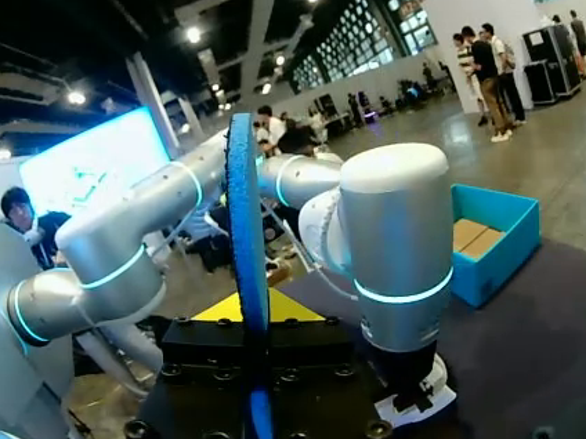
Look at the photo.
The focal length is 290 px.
The distance from the camera to the spot at pixel (300, 61) minus the distance to the spot at pixel (173, 62) comes out to 1.13 m.
From the look of it, the spot at pixel (147, 53) is 4.67 m from the camera.
The z-distance from the camera to the spot at pixel (232, 49) is 5.94 m.
Measured in 3D, the distance from the spot at pixel (147, 53) to the spot at pixel (279, 289) is 5.85 m.
Measured in 3D, the distance from the spot at pixel (180, 287) to the spot at pixel (232, 49) is 5.52 m.
Depth-wise, the spot at pixel (423, 72) exceeds the spot at pixel (279, 289) by 5.17 m.
As the crow flies, the spot at pixel (423, 72) to the spot at pixel (173, 62) is 6.17 m.
